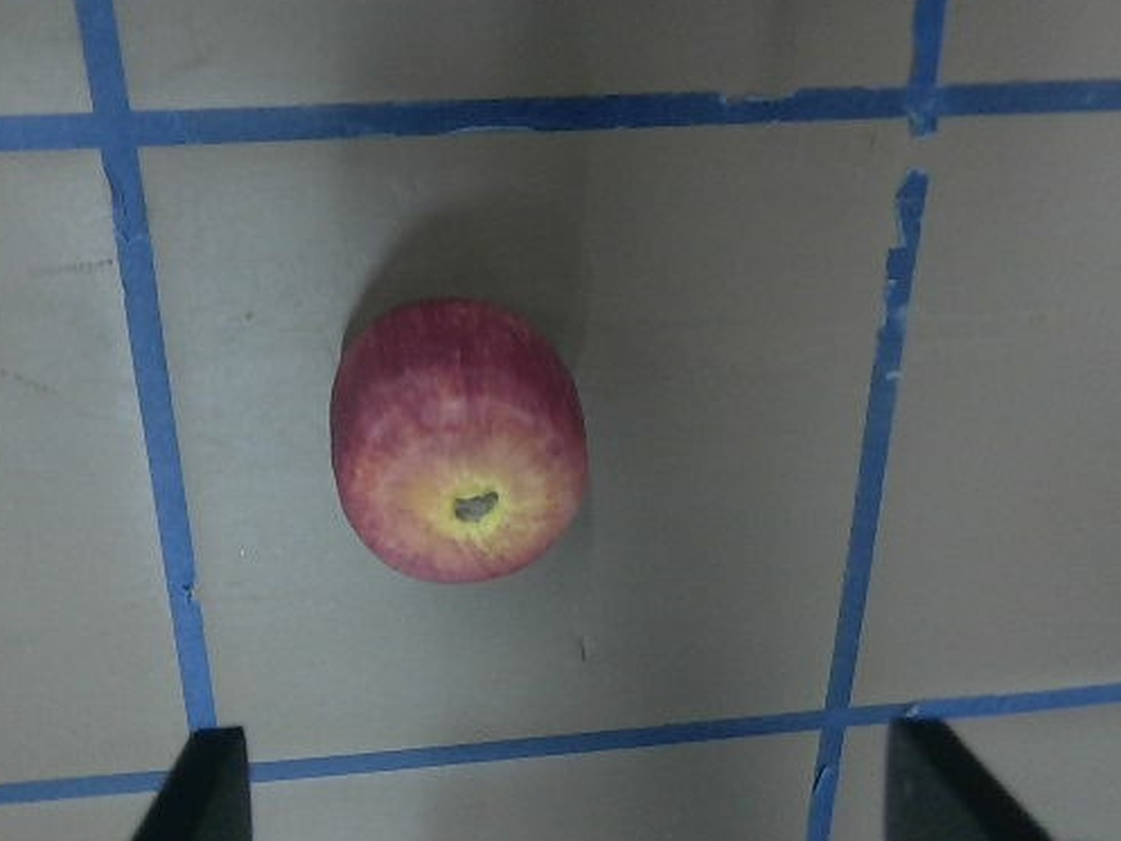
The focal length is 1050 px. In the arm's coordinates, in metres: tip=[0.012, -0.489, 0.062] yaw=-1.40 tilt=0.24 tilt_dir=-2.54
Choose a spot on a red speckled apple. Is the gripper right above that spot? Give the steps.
Red speckled apple: at (461, 461)
Spot straight below the gripper: (489, 470)
Gap right in the image ≈ -0.007 m
Gap up in the image ≈ 0.003 m
Image right, in the arm's axes = (cos(yaw), sin(yaw)) = (cos(-1.40), sin(-1.40)) = (0.170, -0.985)
Image up, in the arm's axes = (-sin(yaw), cos(yaw)) = (0.985, 0.170)
Move = gap right × image right + gap up × image up = -0.007 × (0.170, -0.985) + 0.003 × (0.985, 0.170) = (0.002, 0.007) m
Goal = tip + move = (0.012, -0.489) + (0.002, 0.007) = (0.014, -0.482) m
Distance to move = √(0.002² + 0.007²) = 0.007 m
Lined up (within 0.02 m)? 0.007 < 0.02, so yes
